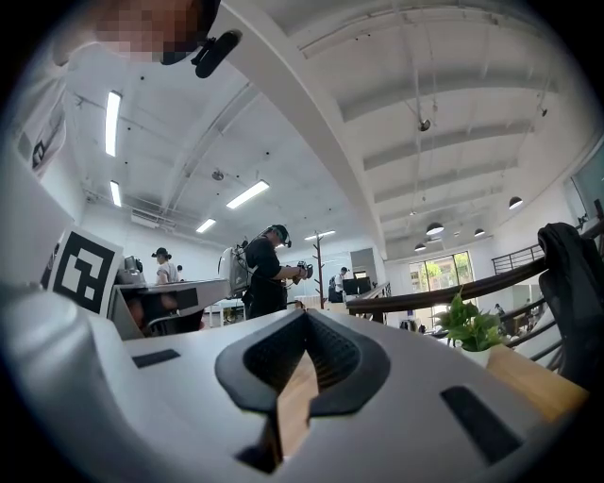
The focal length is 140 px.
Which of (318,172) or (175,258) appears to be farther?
(175,258)

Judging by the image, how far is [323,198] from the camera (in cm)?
442.5

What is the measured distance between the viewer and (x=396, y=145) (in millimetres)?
2523

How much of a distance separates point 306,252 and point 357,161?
4309 mm

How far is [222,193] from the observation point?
3747 mm

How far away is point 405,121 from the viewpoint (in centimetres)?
191.4

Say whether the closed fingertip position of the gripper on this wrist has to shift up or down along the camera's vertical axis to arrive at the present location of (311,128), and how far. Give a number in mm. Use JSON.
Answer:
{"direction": "up", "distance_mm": 866}

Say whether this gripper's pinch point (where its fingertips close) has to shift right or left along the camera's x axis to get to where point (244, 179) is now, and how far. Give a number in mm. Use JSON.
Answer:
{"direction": "left", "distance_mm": 1516}

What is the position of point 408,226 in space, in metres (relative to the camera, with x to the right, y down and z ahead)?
(4.483, -0.547, 5.349)

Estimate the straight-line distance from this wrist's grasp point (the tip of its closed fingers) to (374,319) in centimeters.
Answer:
80.2

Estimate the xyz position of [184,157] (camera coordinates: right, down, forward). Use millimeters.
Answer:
(-2377, -1644, 2111)

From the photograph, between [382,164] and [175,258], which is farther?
[175,258]

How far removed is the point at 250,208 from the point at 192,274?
11.575ft

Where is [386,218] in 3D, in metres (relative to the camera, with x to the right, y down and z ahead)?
(3.238, -0.833, 5.130)

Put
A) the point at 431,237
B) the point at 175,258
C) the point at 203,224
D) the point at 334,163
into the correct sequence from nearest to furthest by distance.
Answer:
the point at 334,163 < the point at 203,224 < the point at 175,258 < the point at 431,237

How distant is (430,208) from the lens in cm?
418.6

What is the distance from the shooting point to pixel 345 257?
18.623 ft

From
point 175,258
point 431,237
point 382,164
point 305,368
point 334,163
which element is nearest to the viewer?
point 305,368

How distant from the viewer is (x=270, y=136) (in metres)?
2.321

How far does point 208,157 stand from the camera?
97.18 inches

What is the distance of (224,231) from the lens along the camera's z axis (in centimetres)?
602.4

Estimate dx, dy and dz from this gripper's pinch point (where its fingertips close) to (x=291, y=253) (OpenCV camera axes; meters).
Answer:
(-0.585, 0.581, 6.422)

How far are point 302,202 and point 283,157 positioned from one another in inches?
73.78

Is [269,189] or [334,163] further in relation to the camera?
[269,189]

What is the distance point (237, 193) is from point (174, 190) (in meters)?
1.776

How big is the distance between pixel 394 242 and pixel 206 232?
8381 millimetres

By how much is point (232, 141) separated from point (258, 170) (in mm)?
919
